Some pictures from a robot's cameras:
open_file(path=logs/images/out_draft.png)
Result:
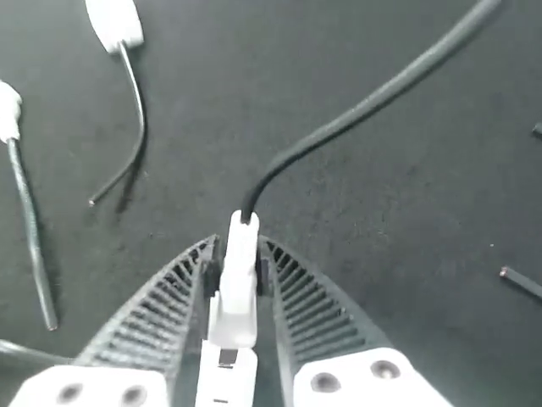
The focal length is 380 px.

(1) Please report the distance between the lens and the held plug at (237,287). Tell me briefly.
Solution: Approximately 12 centimeters.
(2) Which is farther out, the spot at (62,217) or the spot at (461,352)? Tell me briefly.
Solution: The spot at (62,217).
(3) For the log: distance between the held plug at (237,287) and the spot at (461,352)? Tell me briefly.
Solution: About 10 centimeters apart.
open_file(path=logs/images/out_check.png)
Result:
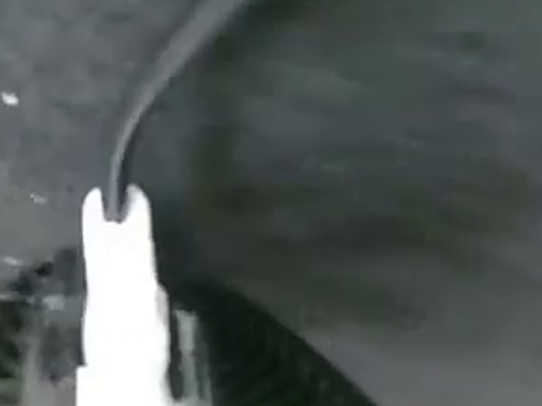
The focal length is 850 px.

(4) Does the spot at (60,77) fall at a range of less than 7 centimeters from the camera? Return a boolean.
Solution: false
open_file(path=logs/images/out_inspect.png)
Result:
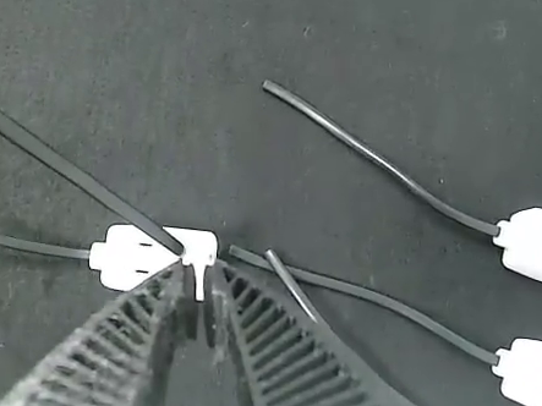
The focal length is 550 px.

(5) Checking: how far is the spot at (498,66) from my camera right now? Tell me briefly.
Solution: Close to 29 centimeters.
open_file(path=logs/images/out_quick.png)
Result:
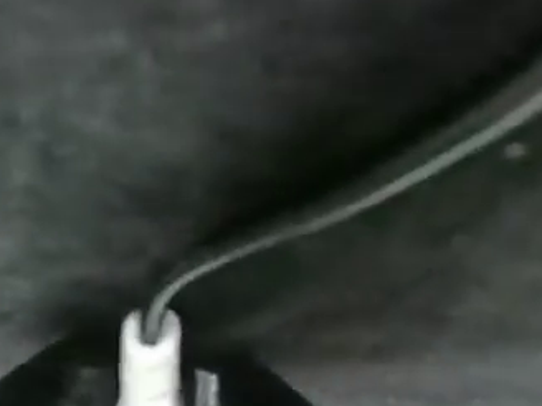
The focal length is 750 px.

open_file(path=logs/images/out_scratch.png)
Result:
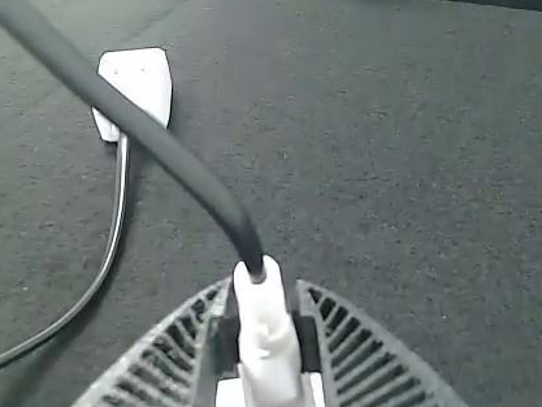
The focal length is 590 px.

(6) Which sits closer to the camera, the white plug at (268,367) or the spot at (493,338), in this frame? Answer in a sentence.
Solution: The white plug at (268,367) is nearer.
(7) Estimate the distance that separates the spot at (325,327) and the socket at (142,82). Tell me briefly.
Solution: Somewhere around 17 centimeters.
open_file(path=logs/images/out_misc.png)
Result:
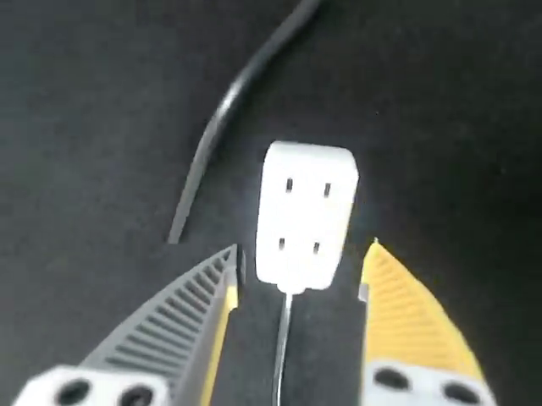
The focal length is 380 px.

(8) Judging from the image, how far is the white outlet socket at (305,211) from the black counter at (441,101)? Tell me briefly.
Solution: About 7 centimeters, straight-line.
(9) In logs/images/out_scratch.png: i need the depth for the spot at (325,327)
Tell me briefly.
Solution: Around 11 centimeters.
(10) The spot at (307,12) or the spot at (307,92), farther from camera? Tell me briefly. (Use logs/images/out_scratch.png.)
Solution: Looks like the spot at (307,12).
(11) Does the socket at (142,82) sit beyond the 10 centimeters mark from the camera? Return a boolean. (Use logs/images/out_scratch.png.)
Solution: true
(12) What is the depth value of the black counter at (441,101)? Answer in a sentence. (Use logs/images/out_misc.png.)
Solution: It's about 14 centimeters away.
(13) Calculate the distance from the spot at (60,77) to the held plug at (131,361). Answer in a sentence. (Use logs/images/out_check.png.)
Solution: It comes to 4 centimeters.
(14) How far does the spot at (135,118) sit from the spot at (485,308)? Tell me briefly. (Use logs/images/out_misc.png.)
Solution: approx 16 centimeters
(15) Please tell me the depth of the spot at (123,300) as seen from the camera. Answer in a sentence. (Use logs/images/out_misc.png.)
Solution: Its depth is about 18 centimeters.
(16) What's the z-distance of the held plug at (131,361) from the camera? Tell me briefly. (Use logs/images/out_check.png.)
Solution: Estimated at 11 centimeters.
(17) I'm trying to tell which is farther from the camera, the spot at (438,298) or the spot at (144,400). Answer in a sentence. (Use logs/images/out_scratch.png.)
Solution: The spot at (438,298) is the farther one.
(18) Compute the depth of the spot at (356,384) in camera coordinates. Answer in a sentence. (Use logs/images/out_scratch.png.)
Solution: That's 10 centimeters.
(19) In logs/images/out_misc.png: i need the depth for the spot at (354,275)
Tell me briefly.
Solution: About 16 centimeters from the camera.
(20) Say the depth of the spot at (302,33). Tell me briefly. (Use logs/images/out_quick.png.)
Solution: Roughly 6 centimeters.
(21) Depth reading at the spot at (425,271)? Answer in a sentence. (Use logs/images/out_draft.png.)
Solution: Its depth is about 17 centimeters.
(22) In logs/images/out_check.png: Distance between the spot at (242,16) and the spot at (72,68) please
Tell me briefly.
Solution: Approximately 2 centimeters.
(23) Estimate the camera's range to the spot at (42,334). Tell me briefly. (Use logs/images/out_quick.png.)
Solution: Depth: 11 centimeters.
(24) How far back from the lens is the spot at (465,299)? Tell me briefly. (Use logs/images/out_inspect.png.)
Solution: Depth: 26 centimeters.
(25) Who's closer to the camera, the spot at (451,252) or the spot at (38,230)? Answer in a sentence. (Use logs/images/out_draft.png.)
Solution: That would be the spot at (451,252).
